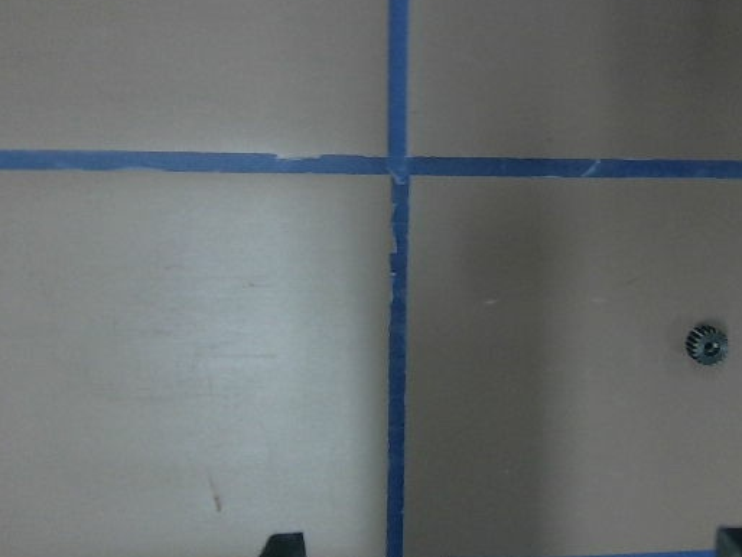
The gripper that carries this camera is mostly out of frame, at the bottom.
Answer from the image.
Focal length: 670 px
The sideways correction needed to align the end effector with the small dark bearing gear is 5 inches right.
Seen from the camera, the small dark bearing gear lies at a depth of 15 inches.
